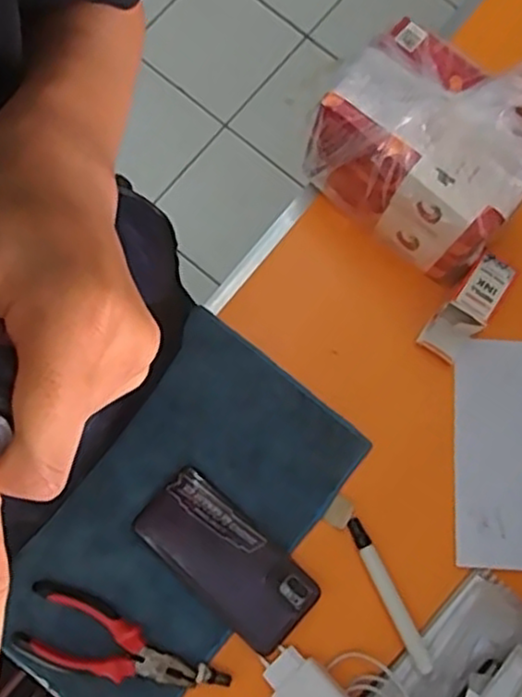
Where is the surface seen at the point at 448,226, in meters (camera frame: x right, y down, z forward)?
(0.155, -0.101, 0.582)

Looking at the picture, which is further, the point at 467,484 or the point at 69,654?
the point at 467,484

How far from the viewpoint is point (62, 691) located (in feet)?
1.908

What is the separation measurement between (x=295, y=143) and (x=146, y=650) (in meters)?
1.262

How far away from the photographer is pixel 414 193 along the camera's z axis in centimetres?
56.8

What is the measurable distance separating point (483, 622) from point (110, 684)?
0.323m

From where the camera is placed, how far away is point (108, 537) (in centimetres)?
60.9

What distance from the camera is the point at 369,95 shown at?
0.569 m

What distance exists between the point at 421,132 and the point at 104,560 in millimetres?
446

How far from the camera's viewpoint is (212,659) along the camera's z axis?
1.943ft

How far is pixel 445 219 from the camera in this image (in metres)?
0.579

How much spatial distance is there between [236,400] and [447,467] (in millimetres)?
206

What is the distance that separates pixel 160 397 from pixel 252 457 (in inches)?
3.98

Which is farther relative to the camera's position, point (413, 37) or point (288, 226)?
point (288, 226)

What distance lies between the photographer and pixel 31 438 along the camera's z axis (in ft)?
0.577

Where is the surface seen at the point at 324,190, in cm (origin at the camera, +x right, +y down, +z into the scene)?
(6.1, -15.1, 67.4)

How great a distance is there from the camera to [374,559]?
0.618m

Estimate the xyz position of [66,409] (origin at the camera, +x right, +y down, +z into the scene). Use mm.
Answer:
(-51, 16, 182)

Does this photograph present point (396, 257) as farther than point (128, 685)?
Yes

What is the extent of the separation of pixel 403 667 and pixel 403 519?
0.411ft

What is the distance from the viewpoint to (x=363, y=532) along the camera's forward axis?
621 mm
